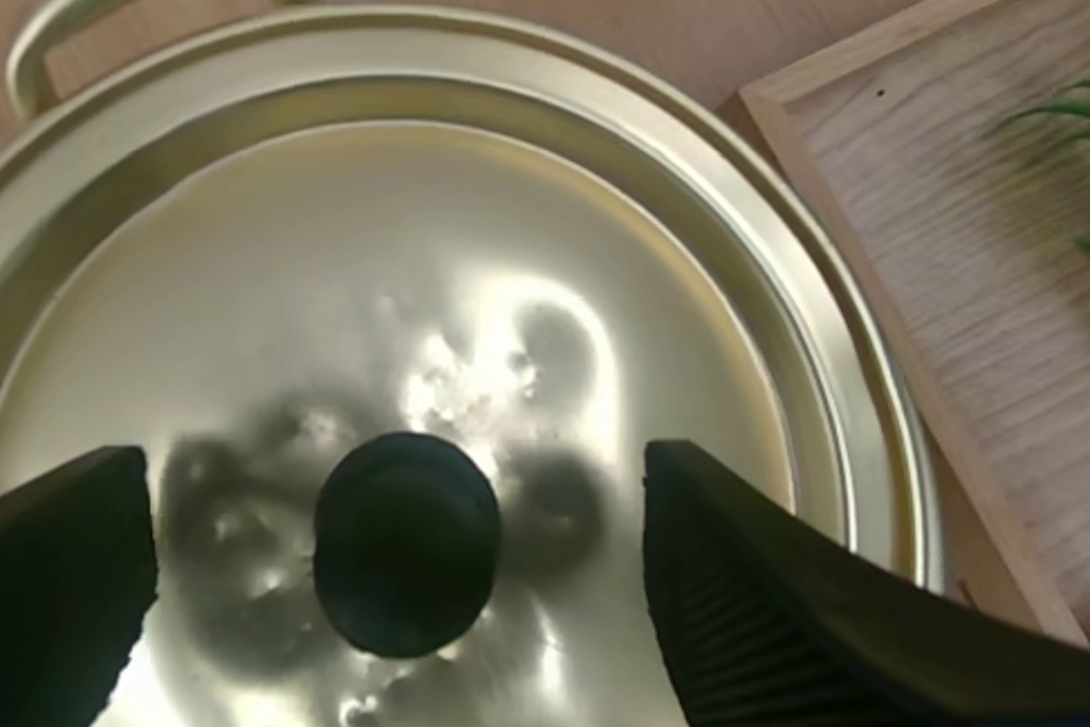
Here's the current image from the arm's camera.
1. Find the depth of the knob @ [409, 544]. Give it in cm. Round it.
approx. 12cm
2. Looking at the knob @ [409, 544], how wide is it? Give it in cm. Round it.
approx. 3cm
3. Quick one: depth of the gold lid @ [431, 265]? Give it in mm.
approx. 147mm
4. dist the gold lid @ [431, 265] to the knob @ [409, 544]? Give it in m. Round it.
approx. 0.05m
